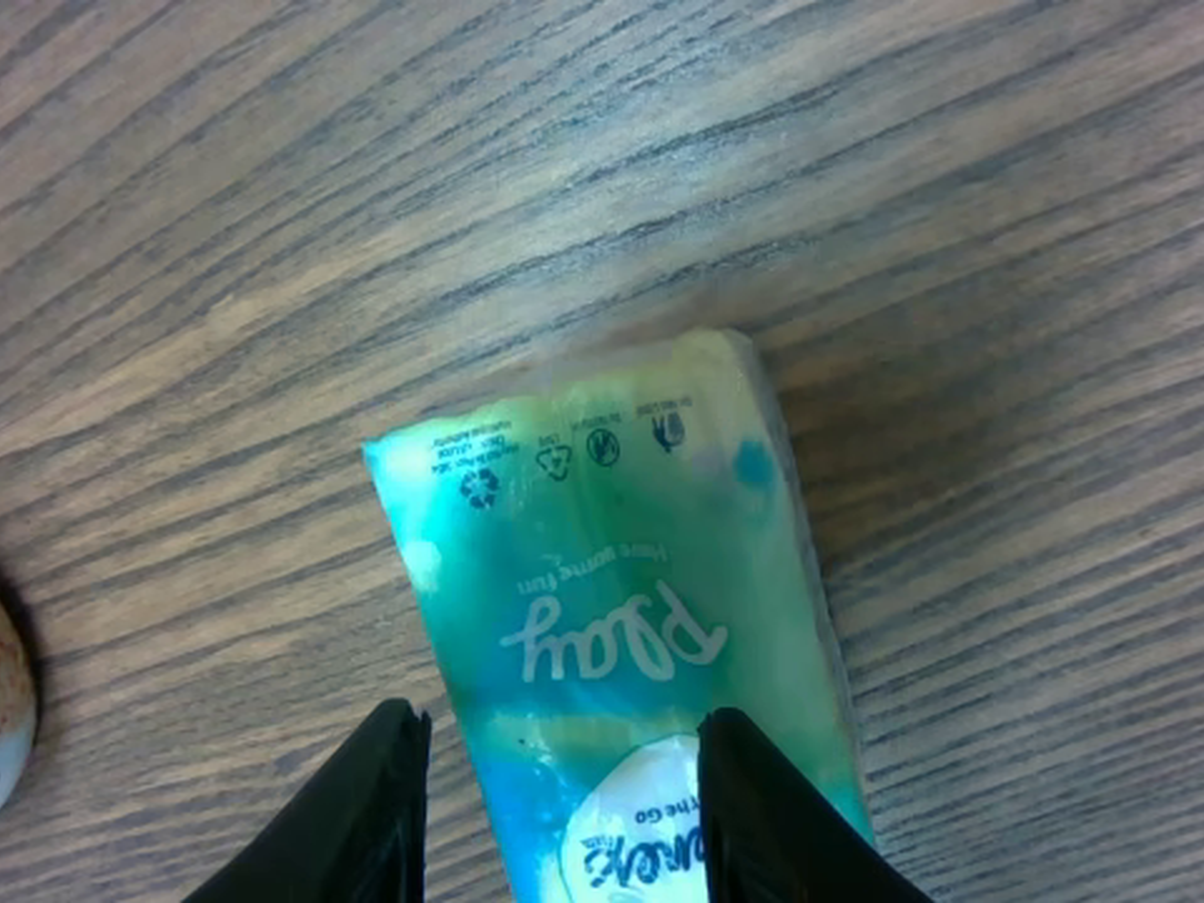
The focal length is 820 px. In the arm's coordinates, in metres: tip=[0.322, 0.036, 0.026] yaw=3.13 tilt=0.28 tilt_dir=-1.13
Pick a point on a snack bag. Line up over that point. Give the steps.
Snack bag: pixel (595, 510)
Spot straight below the gripper: (582, 746)
Gap right in the image ≈ 0.001 m
Gap up in the image ≈ 0.029 m
Image right, in the arm's axes = (cos(yaw), sin(yaw)) = (cos(3.13), sin(3.13)) = (-1.000, 0.012)
Image up, in the arm's axes = (-sin(yaw), cos(yaw)) = (-0.012, -1.000)
Move = gap right × image right + gap up × image up = 0.001 × (-1.000, 0.012) + 0.029 × (-0.012, -1.000) = (-0.001, -0.029) m
New position = tip + move = (0.322, 0.036) + (-0.001, -0.029) = (0.321, 0.007) m
Distance to move = √((-0.001)² + (-0.029)²) = 0.029 m
Lined up before the move (within 0.02 m)? 0.029 ≥ 0.02, so no
